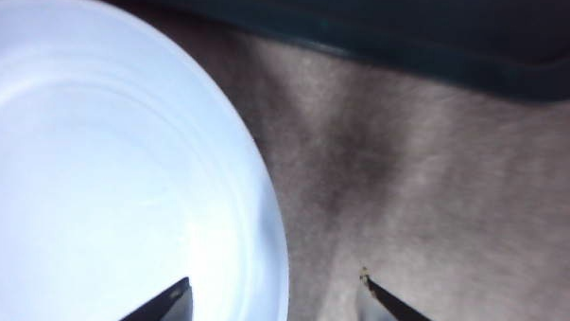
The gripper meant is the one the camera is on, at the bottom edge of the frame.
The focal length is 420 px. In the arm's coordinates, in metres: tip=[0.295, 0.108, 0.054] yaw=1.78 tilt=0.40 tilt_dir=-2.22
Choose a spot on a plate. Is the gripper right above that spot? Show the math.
Plate: pixel (119, 183)
Spot straight below the gripper: (307, 274)
Gap right in the picture: about -0.081 m
Gap up in the picture: about 0.034 m
Picture right, in the arm's axes = (cos(yaw), sin(yaw)) = (cos(1.78), sin(1.78)) = (-0.208, 0.978)
Picture up, in the arm's axes = (-sin(yaw), cos(yaw)) = (-0.978, -0.208)
Move = gap right * picture right + gap up * picture up = -0.081 * (-0.208, 0.978) + 0.034 * (-0.978, -0.208) = (-0.016, -0.086) m
Target = tip + move = (0.295, 0.108) + (-0.016, -0.086) = (0.279, 0.022) m
Distance to move = sqrt((-0.016)^2 + (-0.086)^2) = 0.087 m
Lined up (within 0.02 m)? 0.087 >= 0.02, so no
